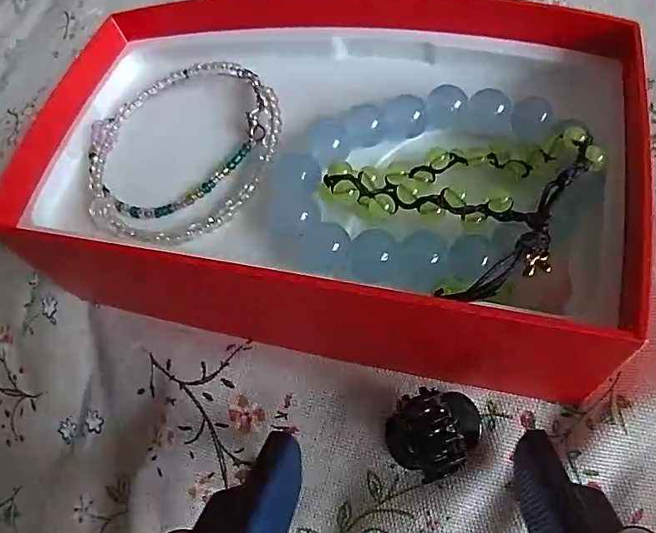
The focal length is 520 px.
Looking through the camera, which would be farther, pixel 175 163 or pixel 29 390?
pixel 29 390

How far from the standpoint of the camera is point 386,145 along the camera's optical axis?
0.427ft

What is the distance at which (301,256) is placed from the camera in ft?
0.398

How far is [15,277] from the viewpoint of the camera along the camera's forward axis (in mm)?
197

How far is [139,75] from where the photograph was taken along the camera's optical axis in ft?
0.568

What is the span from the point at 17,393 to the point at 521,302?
0.609 feet

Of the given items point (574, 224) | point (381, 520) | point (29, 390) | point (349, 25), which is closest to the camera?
point (574, 224)

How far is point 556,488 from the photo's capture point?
8.5cm

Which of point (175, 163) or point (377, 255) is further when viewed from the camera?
point (175, 163)

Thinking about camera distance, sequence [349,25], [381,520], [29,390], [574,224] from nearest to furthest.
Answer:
1. [574,224]
2. [381,520]
3. [349,25]
4. [29,390]

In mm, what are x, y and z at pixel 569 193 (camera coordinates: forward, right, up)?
(105, 53, 17)

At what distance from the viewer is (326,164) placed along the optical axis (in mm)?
128

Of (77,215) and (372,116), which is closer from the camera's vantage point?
(372,116)

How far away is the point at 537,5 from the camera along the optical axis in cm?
11.9

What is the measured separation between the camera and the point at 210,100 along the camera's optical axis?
0.521ft

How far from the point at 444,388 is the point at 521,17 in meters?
0.106

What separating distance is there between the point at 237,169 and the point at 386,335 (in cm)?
6.5

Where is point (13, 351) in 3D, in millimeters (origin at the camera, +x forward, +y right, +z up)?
(182, -132, -31)

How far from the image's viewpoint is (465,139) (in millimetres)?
125

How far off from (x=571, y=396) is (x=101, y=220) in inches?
5.61

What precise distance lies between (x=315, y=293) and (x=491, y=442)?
0.067 metres

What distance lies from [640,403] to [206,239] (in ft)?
0.407

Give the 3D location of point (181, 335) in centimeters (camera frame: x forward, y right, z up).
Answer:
(16.2, -4.8, -2.1)
